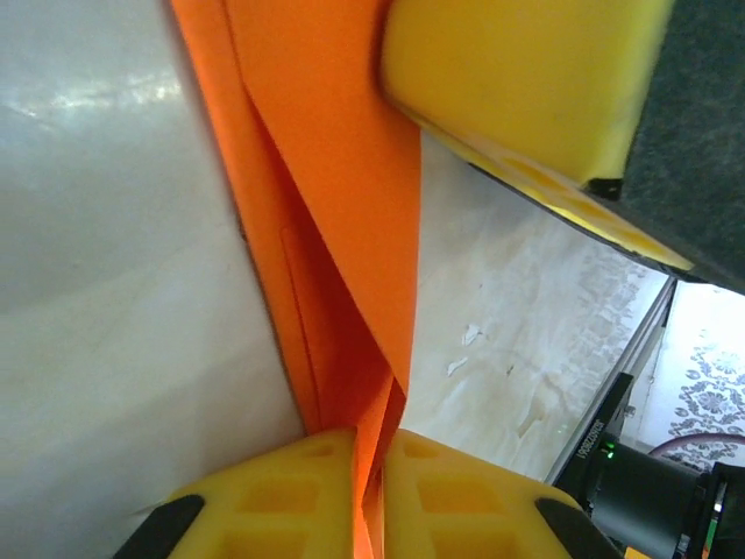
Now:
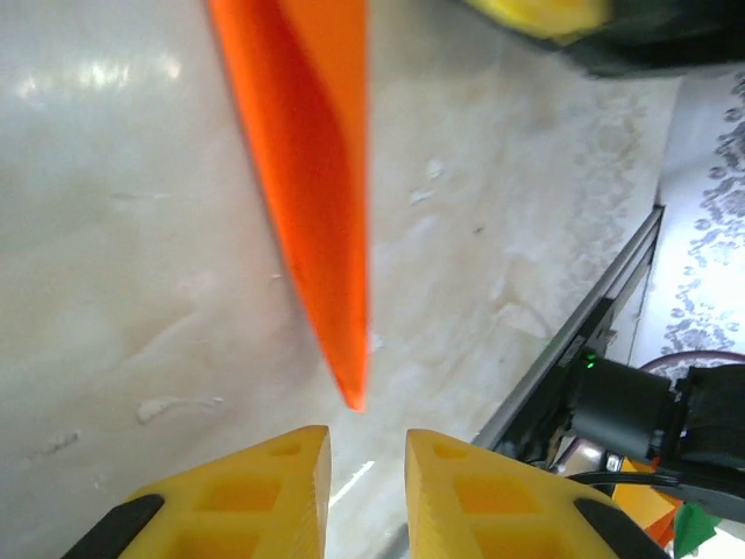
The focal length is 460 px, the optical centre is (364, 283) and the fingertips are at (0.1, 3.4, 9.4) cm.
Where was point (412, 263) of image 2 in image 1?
[445, 430]
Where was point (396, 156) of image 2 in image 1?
[435, 340]
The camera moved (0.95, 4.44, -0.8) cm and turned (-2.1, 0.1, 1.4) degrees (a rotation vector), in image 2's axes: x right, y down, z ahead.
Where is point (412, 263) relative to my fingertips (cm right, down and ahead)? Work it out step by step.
Match in image 1: (445, 430)
Lens distortion: small
Corrected for the turn = (445, 430) rotated by (2.1, -0.1, -1.4) degrees = (447, 410)
Shift in y = 410 - 263 = 147 px
Pixels from centre = 410 - 283 = 127 px
Depth = (focal length · move down - pixels from centre · move ahead) / shift = (460 · 4.44 - 127 · (-0.8)) / 147 = (2042.4 - (-101.6)) / 147 = 2144 / 147 = 14.6 cm
Right of the camera = (x - centre x) · depth / focal length = (412 - 364) · 14.6 / 460 = 1.5 cm
Down from the camera = (y - centre y) · depth / focal length = (263 - 283) · 14.6 / 460 = -0.6 cm
Offset = (right, down, depth) - fingertips = (1.5, -0.6, 14.6) - (0.1, 3.4, 9.4) = (1.4, -4.0, 5.2) cm
Is that point where the fingertips would close? no
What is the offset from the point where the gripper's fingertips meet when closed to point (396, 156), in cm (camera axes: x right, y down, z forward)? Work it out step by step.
Match in image 1: (435, 340)
Lens distortion: small
Corrected for the turn = (435, 340) rotated by (2.1, -0.1, -1.4) degrees = (435, 321)
Shift in y = 321 - 156 = 165 px
Pixels from centre = 321 - 283 = 38 px
Depth = (focal length · move down - pixels from centre · move ahead) / shift = (460 · 4.44 - 38 · (-0.8)) / 165 = (2042.4 - (-30.4)) / 165 = 2072.8 / 165 = 12.6 cm
Right of the camera = (x - centre x) · depth / focal length = (396 - 364) · 12.6 / 460 = 0.9 cm
Down from the camera = (y - centre y) · depth / focal length = (156 - 283) · 12.6 / 460 = -3.5 cm
Offset = (right, down, depth) - fingertips = (0.9, -3.5, 12.6) - (0.1, 3.4, 9.4) = (0.8, -6.9, 3.2) cm
Is that point where the fingertips would close? no
